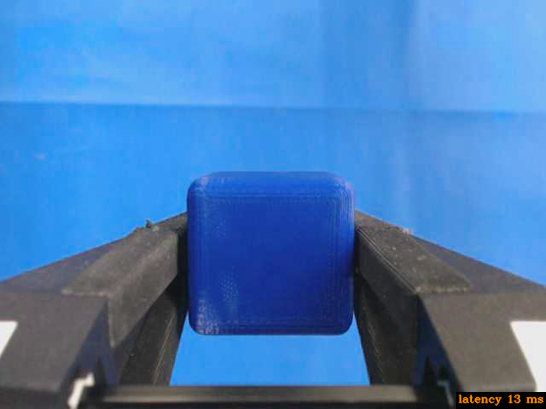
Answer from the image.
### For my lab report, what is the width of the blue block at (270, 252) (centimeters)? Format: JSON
{"result_cm": 4.2}

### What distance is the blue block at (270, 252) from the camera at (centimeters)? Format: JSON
{"result_cm": 13.5}

